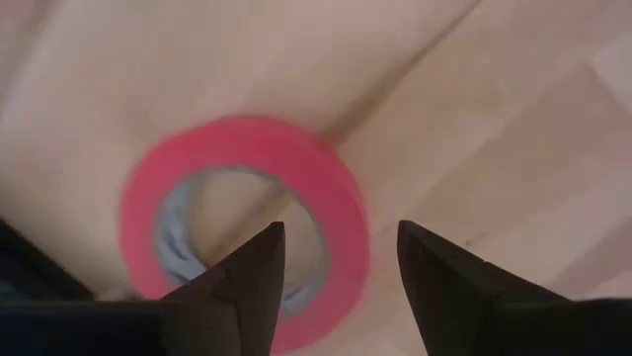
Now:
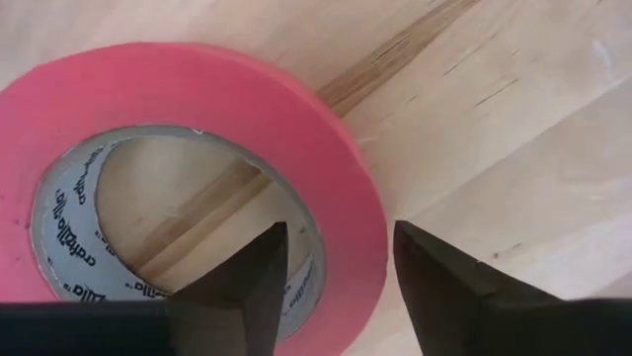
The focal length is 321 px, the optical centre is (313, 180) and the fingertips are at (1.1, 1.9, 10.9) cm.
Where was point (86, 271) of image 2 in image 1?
[183, 264]
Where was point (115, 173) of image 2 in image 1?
[196, 200]
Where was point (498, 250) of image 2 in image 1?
[468, 239]
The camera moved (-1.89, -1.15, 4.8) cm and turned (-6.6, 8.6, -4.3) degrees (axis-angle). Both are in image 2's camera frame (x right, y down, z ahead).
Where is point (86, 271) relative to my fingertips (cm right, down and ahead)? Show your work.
In image 1: (183, 264)
Lens distortion: small
Corrected for the turn = (183, 264) rotated by (6.6, -8.6, 4.3) degrees = (122, 218)
Disparity in y = 218 - 271 = -53 px
Pixels from centre = 218 - 180 = 38 px
Depth = (focal length · move down - pixels from centre · move ahead) / disparity = (321 · (-1.15) - 38 · 4.8) / (-53) = (-369.15 - 182.4) / (-53) = -551.55 / (-53) = 10.4 cm
Right of the camera = (x - centre x) · depth / focal length = (86 - 313) · 10.4 / 321 = -7.4 cm
Down from the camera = (y - centre y) · depth / focal length = (271 - 180) · 10.4 / 321 = 2.9 cm
From the fingertips = (right, down, depth) - fingertips = (-7.4, 2.9, 10.4) - (1.1, 1.9, 10.9) = (-8.5, 1.0, -0.5) cm
Between the fingers? no
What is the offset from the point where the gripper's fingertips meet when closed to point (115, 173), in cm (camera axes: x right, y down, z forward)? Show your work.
In image 1: (196, 200)
Lens distortion: small
Corrected for the turn = (196, 200) rotated by (6.6, -8.6, 4.3) degrees = (138, 152)
Disparity in x = 138 - 115 = 23 px
Pixels from centre = 138 - 313 = -175 px
Depth = (focal length · move right - pixels from centre · move ahead) / disparity = (321 · (-1.89) - (-175) · 4.8) / 23 = (-606.69 - (-840)) / 23 = 233.31 / 23 = 10.1 cm
Right of the camera = (x - centre x) · depth / focal length = (115 - 313) · 10.1 / 321 = -6.2 cm
Down from the camera = (y - centre y) · depth / focal length = (173 - 180) · 10.1 / 321 = -0.2 cm
From the fingertips = (right, down, depth) - fingertips = (-6.2, -0.2, 10.1) - (1.1, 1.9, 10.9) = (-7.3, -2.1, -0.8) cm
Between the fingers? no
